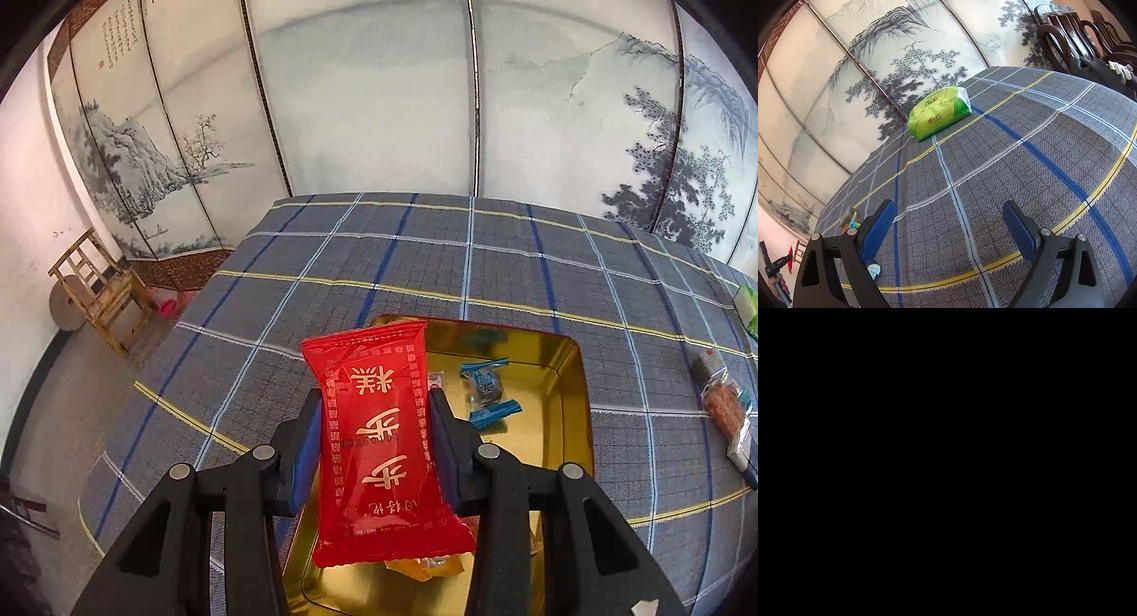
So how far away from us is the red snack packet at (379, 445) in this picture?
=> 10.3 cm.
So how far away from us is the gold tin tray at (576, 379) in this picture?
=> 18.9 cm.
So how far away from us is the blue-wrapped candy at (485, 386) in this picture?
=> 21.5 cm.
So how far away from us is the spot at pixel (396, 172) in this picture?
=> 63.0 cm.
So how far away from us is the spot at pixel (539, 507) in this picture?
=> 6.0 cm.
